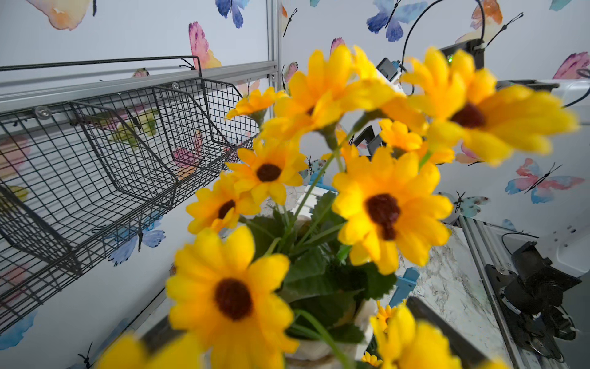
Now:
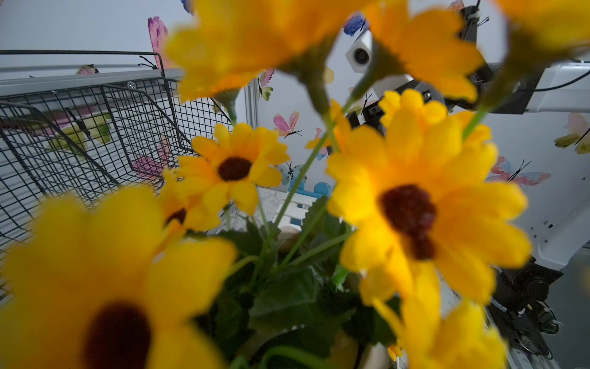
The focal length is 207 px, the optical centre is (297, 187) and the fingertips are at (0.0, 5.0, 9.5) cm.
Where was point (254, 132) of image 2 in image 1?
[282, 146]
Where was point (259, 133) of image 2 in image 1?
[286, 147]
